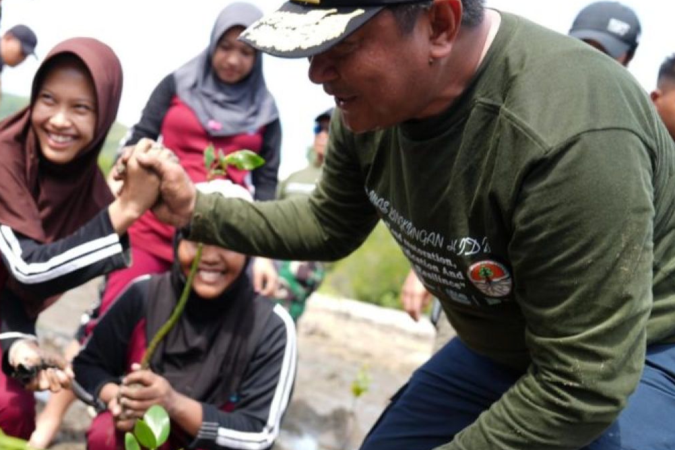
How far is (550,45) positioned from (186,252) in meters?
1.75

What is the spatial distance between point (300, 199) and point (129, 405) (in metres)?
0.80

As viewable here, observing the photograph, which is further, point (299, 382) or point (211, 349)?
point (299, 382)

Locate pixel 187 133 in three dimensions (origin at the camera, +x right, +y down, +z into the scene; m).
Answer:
(-0.69, -0.42, 4.22)

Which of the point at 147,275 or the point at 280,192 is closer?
the point at 147,275

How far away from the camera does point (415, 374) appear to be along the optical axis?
8.71ft

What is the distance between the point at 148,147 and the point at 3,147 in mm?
771

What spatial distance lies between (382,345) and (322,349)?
3.09 feet

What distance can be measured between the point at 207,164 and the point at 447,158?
0.90 metres

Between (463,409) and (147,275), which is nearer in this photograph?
(463,409)

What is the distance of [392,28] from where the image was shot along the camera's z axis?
1.77m

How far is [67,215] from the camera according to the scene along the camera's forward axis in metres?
3.06

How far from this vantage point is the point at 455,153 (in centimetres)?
194

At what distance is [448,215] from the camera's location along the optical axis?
78.3 inches

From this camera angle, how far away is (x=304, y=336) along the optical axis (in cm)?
802

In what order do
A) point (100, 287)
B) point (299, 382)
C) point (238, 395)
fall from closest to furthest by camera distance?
point (238, 395)
point (100, 287)
point (299, 382)

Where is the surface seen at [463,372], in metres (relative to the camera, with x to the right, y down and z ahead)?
(0.34, 0.39, 2.47)

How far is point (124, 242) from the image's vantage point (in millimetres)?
2778

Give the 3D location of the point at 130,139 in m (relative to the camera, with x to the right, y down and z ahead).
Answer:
(-0.94, -0.39, 4.17)

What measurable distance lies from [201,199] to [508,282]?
3.05 feet

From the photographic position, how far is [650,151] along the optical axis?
5.79 feet

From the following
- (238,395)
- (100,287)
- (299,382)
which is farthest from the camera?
(299,382)

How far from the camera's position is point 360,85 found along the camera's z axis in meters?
1.83
